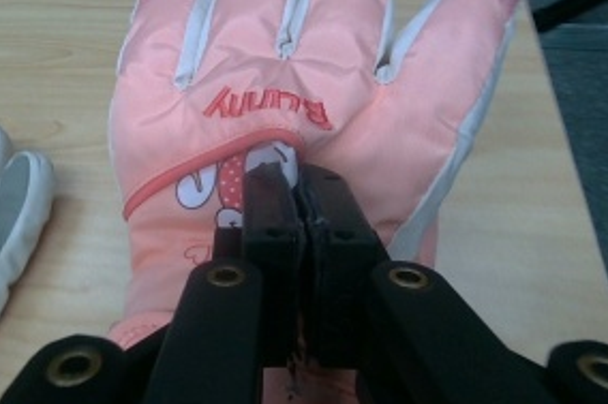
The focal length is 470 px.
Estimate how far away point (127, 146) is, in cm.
12.4
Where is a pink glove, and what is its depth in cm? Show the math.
Location: (270, 73)
Opposite edges: (112, 143), (472, 139)
Size in the image = √((472 - 112)² + (143 - 139)²) = 360 px
Real size ≈ 9.3 cm
Depth = focal length × real size / size in the image = 470 × 9.3 / 360 = 12.1 cm
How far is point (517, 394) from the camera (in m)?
0.049
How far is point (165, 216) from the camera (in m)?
0.111
